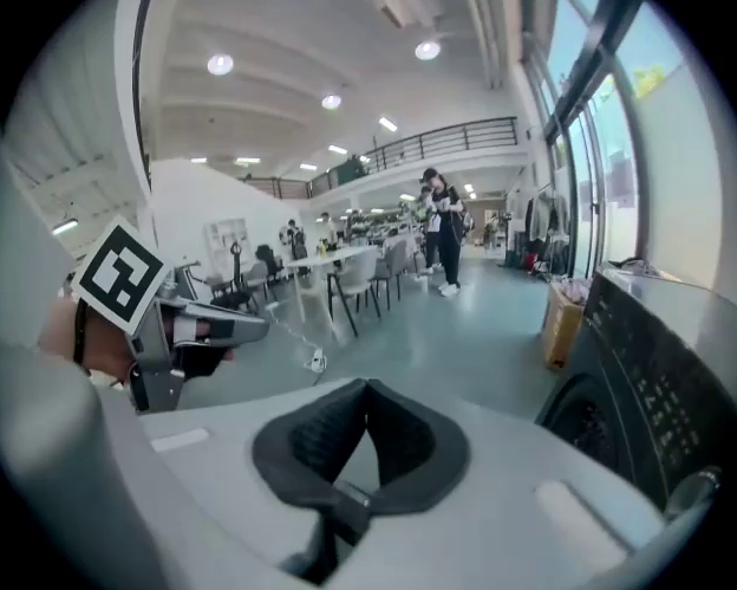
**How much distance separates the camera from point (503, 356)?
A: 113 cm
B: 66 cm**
A

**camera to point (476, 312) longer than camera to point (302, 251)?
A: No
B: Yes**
A

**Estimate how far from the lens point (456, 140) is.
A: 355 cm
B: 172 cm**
A

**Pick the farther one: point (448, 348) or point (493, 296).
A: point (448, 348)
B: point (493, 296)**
B

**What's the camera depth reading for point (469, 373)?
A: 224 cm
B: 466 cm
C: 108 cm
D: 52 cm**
C

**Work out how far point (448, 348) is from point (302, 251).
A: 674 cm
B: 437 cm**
B

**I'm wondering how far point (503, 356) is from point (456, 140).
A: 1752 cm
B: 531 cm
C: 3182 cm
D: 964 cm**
B

